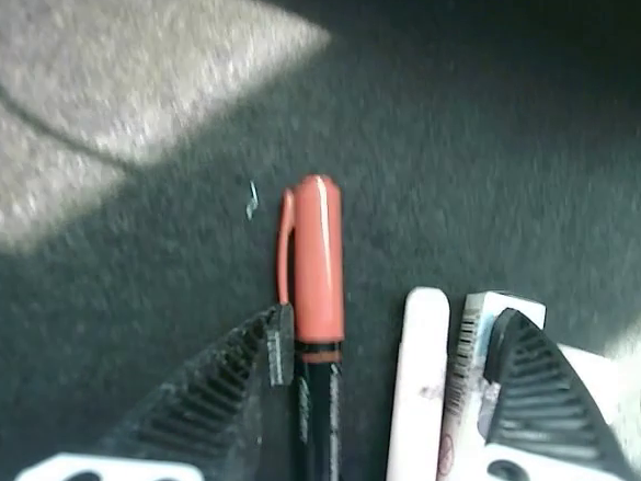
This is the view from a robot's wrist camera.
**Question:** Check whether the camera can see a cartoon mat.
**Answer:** No

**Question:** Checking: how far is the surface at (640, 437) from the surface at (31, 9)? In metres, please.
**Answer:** 0.214

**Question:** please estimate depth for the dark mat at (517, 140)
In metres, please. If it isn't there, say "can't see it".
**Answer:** 0.149

